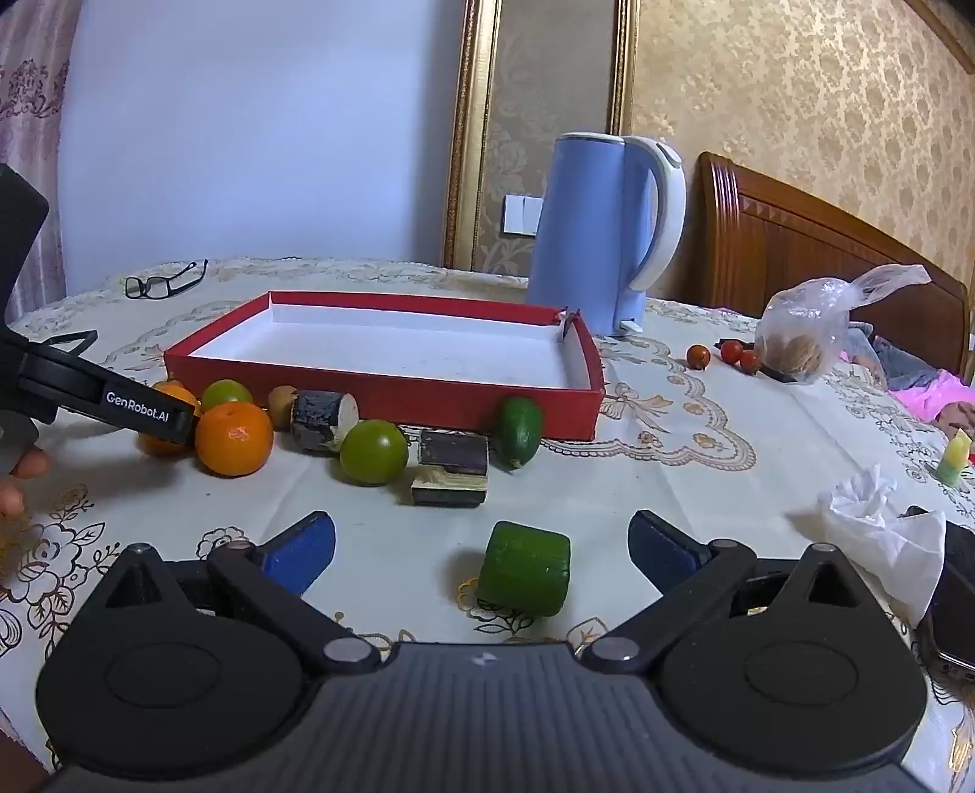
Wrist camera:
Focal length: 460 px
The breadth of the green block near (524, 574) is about 0.03 m.
